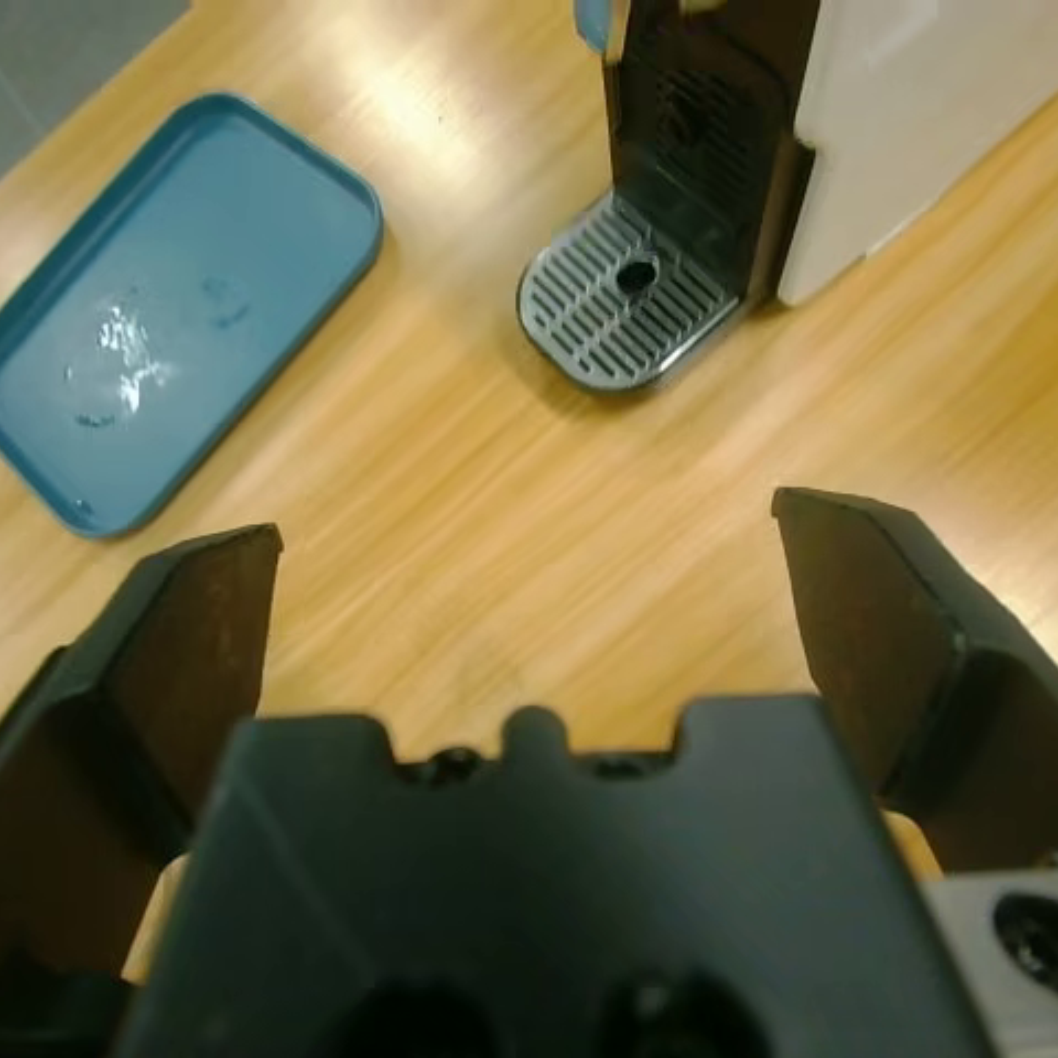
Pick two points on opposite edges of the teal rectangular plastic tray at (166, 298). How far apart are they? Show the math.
Physical size ~ 23.9 cm
Edge pixels: (22, 476), (310, 144)
Size in the image = sqrt((310 - 22)**2 + (476 - 144)**2) = 440 px
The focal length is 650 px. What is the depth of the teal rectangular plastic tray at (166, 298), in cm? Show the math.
Distance = focal length * physical size / size in the image = 650 * 23.9 / 440 = 35.3 cm
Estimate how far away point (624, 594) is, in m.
0.289
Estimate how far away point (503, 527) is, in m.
0.306
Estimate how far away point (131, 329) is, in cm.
36.4
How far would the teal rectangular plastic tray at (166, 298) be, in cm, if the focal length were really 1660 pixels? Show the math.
Distance = focal length * physical size / size in the image = 1660 * 23.9 / 440 = 90.2 cm
